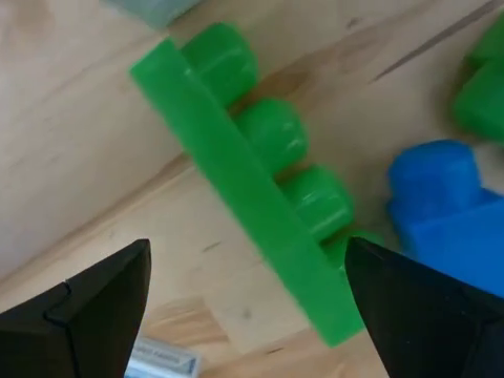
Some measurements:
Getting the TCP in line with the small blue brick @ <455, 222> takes 2.7 inches right and 0.3 inches up.
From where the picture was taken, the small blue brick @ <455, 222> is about 4.4 inches away.
